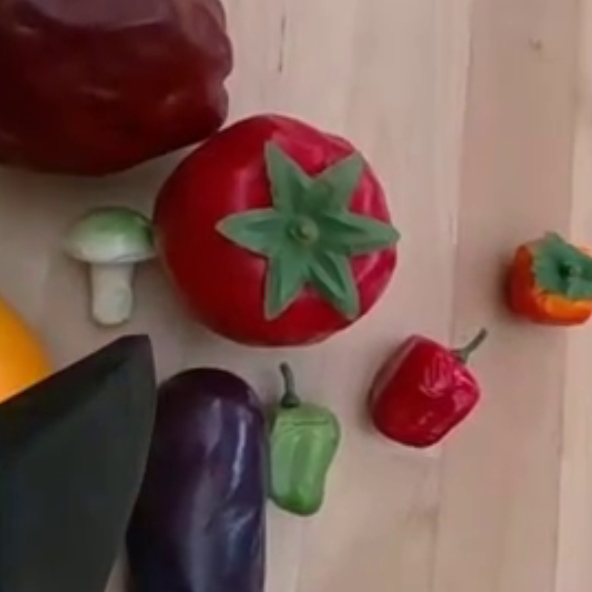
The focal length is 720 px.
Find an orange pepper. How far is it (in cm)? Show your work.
Position in the image: (557, 278)
Edges: (540, 323), (575, 246)
Size in the image = √((575 - 540)² + (323 - 246)²) = 85 px
Real size ≈ 2.9 cm
Depth = focal length · real size / size in the image = 720 · 2.9 / 85 = 24.6 cm
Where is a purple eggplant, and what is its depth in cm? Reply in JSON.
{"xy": [198, 517], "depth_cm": 19.0}
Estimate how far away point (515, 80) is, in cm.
28.7
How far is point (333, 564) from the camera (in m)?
0.239
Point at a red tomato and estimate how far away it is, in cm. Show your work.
Position in the image: (276, 238)
Edges: (213, 139), (340, 329)
Size in the image = √((340 - 213)² + (329 - 139)²) = 229 px
Real size ≈ 6.3 cm
Depth = focal length · real size / size in the image = 720 · 6.3 / 229 = 19.8 cm
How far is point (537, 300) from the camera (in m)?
0.249
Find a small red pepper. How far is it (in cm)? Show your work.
Position in the image: (424, 397)
Edges: (372, 383), (480, 391)
Size in the image = √((480 - 372)² + (391 - 383)²) = 108 px
Real size ≈ 3.6 cm
Depth = focal length · real size / size in the image = 720 · 3.6 / 108 = 24.0 cm
